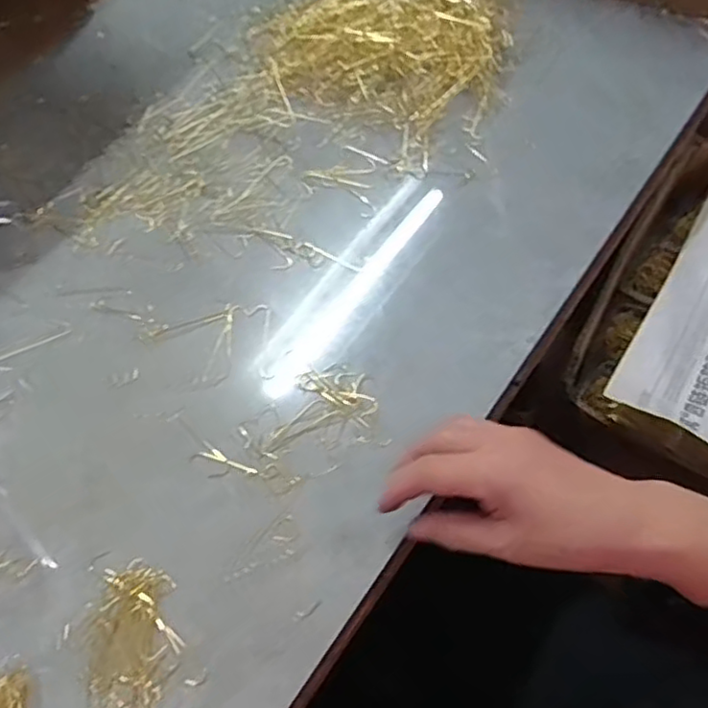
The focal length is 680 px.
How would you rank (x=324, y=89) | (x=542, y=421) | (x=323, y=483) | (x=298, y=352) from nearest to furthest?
(x=323, y=483)
(x=298, y=352)
(x=542, y=421)
(x=324, y=89)

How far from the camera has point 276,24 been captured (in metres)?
0.688

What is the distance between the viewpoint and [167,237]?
572 millimetres

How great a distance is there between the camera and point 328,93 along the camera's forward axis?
25.11 inches

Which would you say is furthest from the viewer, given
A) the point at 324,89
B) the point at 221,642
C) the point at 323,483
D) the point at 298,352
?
the point at 324,89

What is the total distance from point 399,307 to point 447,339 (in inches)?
1.76

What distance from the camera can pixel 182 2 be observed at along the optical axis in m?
0.757

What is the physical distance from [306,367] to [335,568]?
0.149 meters

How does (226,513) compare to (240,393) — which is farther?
(240,393)

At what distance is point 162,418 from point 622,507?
0.307 metres

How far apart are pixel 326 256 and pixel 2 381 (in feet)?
0.875

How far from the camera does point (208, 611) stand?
1.340 ft

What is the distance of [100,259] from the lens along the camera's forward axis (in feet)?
1.852

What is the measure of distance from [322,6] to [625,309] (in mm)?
413

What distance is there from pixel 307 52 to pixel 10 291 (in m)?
0.349

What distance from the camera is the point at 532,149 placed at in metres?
0.571

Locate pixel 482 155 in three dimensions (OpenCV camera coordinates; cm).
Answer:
(10.8, -16.7, 58.7)

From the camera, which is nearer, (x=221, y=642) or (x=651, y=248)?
(x=221, y=642)

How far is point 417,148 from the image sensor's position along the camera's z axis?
600 mm

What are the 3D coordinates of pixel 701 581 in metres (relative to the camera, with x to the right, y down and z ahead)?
(0.176, 0.116, 0.342)

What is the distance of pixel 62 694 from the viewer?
389 millimetres

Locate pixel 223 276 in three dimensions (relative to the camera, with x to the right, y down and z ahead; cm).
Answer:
(-10.6, -6.1, 54.7)

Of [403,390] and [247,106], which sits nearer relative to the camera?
[403,390]
